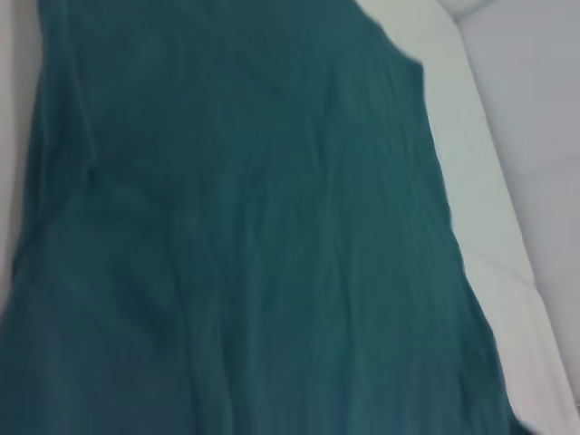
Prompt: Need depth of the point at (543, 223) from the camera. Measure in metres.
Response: 0.883 m

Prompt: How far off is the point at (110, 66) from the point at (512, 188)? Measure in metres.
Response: 0.793 m

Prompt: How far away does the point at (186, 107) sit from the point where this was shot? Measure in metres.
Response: 0.343 m

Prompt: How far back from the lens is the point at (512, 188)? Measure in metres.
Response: 0.936 m

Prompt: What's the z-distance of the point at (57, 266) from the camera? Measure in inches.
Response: 9.1 in

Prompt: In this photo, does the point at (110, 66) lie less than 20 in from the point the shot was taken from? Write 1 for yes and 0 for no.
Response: 1

